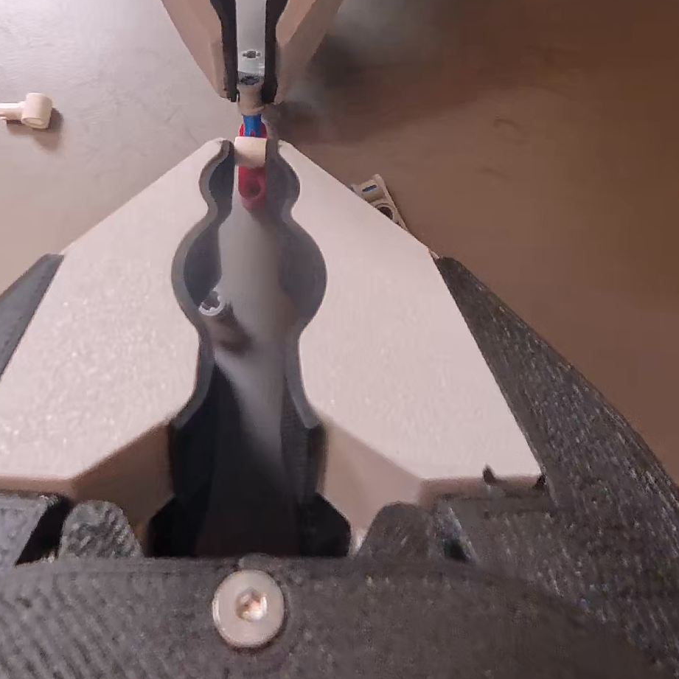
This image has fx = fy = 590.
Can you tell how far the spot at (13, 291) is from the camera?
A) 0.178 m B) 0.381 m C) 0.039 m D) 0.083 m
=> D
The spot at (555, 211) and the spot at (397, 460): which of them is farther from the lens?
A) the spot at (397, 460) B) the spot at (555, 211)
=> B
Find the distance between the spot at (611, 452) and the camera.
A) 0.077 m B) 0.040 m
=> A
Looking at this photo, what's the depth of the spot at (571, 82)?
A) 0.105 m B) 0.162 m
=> B
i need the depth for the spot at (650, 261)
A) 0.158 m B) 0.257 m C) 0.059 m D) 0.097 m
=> A
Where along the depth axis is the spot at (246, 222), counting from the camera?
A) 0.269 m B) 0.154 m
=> B
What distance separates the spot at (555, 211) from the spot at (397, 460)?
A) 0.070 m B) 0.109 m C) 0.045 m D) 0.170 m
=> B
